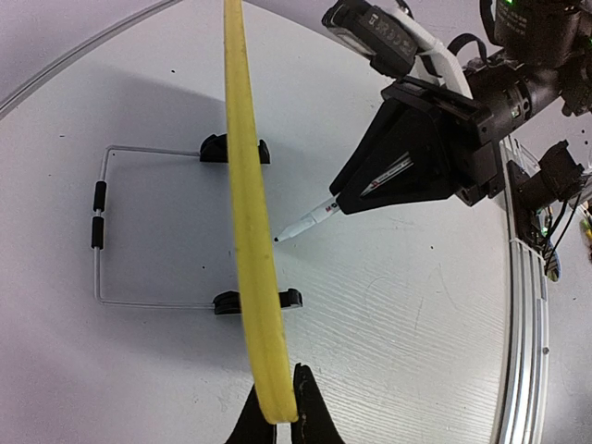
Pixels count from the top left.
Which way is the marker located at (310, 217), left or right of the gripper jaws? Right
What's the camera's distance to the marker located at (310, 217)? Approximately 8 inches
